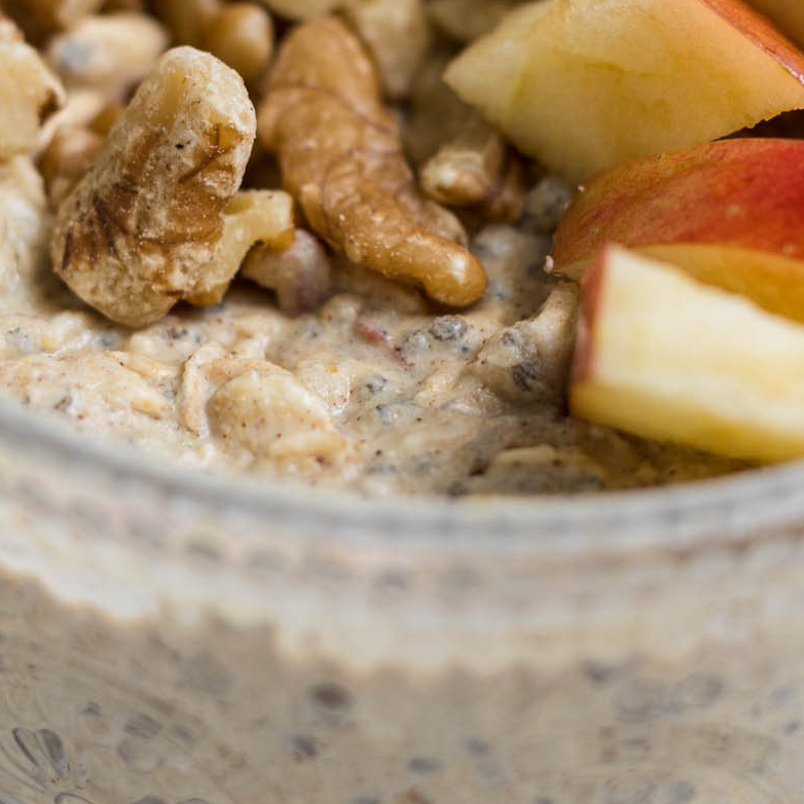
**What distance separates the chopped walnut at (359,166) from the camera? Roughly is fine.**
Depth: 25 cm.

